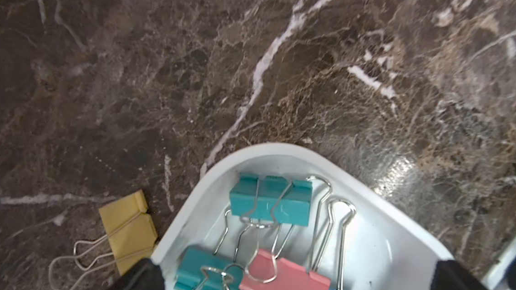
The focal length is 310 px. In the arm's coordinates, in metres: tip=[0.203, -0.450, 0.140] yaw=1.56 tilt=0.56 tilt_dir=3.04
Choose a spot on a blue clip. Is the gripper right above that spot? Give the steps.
Blue clip: pixel (256, 195)
Where the gripper would land: (288, 203)
Offset right in the image ~ -0.020 m
Offset up in the image ~ 0.004 m
Image right, in the arm's axes = (cos(yaw), sin(yaw)) = (cos(1.56), sin(1.56)) = (0.011, 1.000)
Image up, in the arm's axes = (-sin(yaw), cos(yaw)) = (-1.000, 0.011)
Move = offset right * image right + offset up * image up = -0.020 * (0.011, 1.000) + 0.004 * (-1.000, 0.011) = (-0.004, -0.020) m
Target = tip + move = (0.203, -0.450) + (-0.004, -0.020) = (0.199, -0.470) m
Length of the move = sqrt((-0.004)**2 + (-0.020)**2) = 0.02040 m
Lined up (within 0.02 m)? 0.02040 >= 0.02, so no
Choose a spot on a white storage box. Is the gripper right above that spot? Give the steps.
White storage box: pixel (393, 252)
Where the gripper would land: (288, 203)
Offset right in the image ~ 0.074 m
Offset up in the image ~ -0.037 m
Image right, in the arm's axes = (cos(yaw), sin(yaw)) = (cos(1.56), sin(1.56)) = (0.011, 1.000)
Image up, in the arm's axes = (-sin(yaw), cos(yaw)) = (-1.000, 0.011)
Move = offset right * image right + offset up * image up = 0.074 * (0.011, 1.000) + (-0.037) * (-1.000, 0.011) = (0.038, 0.074) m
Target = tip + move = (0.203, -0.450) + (0.038, 0.074) = (0.241, -0.376) m
Length of the move = sqrt(0.038**2 + 0.074**2) = 0.083 m
Lined up (within 0.02 m)? 0.083 >= 0.02, so no
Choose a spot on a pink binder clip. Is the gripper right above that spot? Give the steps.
Pink binder clip: pixel (295, 289)
Where the gripper would land: (288, 203)
Offset right in the image ~ 0.005 m
Offset up in the image ~ -0.047 m
Image right, in the arm's axes = (cos(yaw), sin(yaw)) = (cos(1.56), sin(1.56)) = (0.011, 1.000)
Image up, in the arm's axes = (-sin(yaw), cos(yaw)) = (-1.000, 0.011)
Move = offset right * image right + offset up * image up = 0.005 * (0.011, 1.000) + (-0.047) * (-1.000, 0.011) = (0.047, 0.004) m
Target = tip + move = (0.203, -0.450) + (0.047, 0.004) = (0.250, -0.446) m
Length of the move = sqrt(0.047**2 + 0.004**2) = 0.047 m
Lined up (within 0.02 m)? 0.047 >= 0.02, so no
